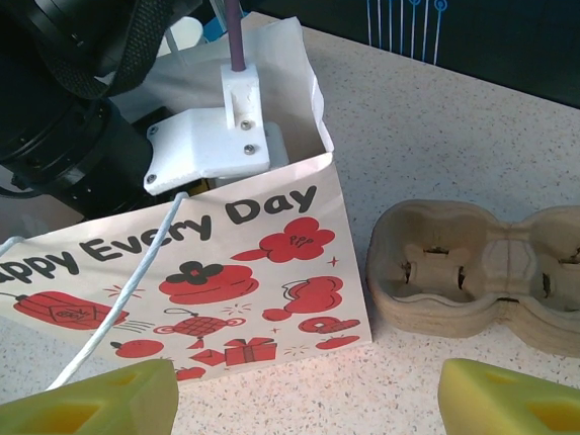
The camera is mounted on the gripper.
Give me the depth of the spare pulp carriers @ 503,268. No need to be exact. Say it as you would aloud.
Eleven inches
Less than 22 inches between the lens and the spot at 476,187? Return a boolean.
True
What's the spatial distance between the spot at 386,95 and the spare pulp carriers @ 503,268? No need to be exact. Say it as you would aloud.
Thirteen inches
From the camera's point of view, is the spot at 282,6 more than 36 inches away? Return a boolean.
False
How far away from the viewer does the spot at 506,163 sit? No need to be exact. Say it as you would aloud.
Seventeen inches
Please report the distance between the lens and the spot at 146,164. No need to be exact. Say it as you would aloud.
Nine inches
I want the one farther from the camera, the spot at 567,349 or the spot at 430,222.
The spot at 430,222
Quick check: how far is the spot at 146,164 from the spot at 567,349? No need to be exact. Say it as you would aloud.
Twelve inches
